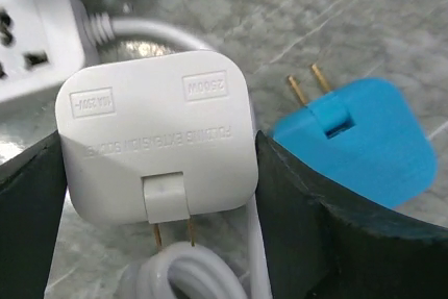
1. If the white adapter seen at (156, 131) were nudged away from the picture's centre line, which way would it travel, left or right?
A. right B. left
B
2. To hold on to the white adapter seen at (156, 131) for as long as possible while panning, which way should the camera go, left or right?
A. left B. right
A
